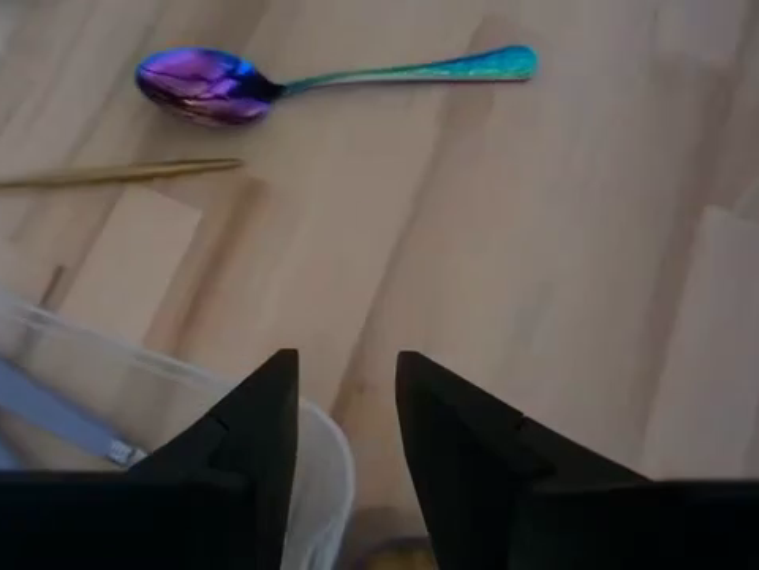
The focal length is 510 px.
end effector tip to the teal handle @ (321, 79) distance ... 0.205m
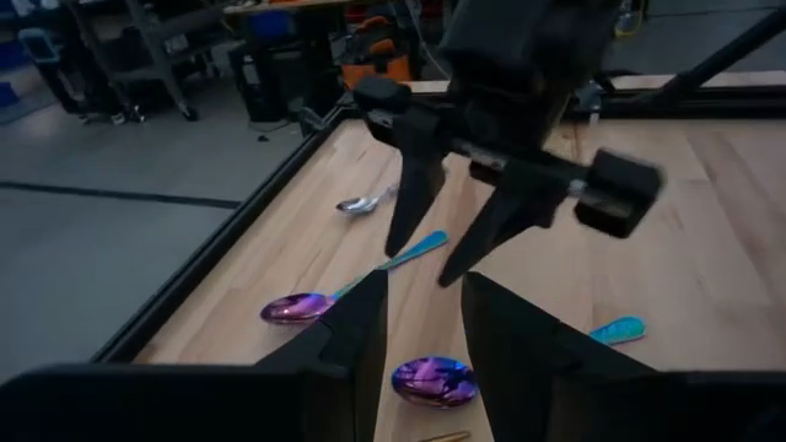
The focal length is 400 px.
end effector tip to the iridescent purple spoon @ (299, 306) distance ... 0.267m
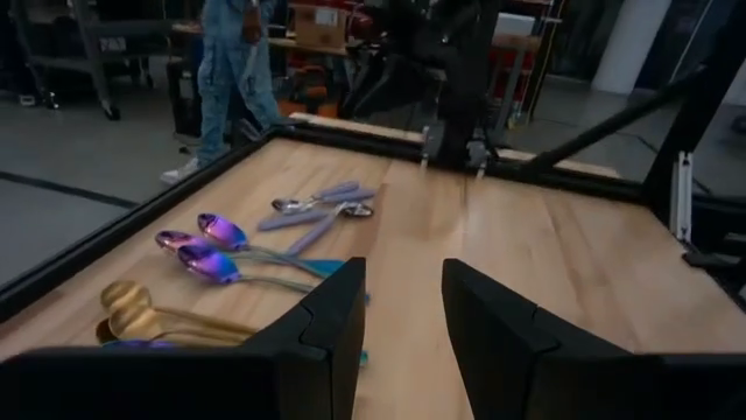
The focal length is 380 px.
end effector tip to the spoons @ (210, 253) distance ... 0.339m
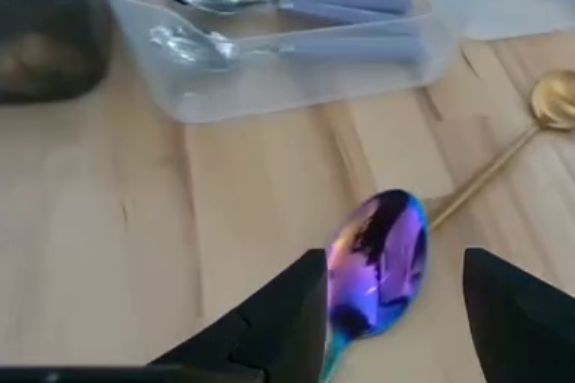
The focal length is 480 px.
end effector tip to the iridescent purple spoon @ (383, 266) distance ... 0.090m
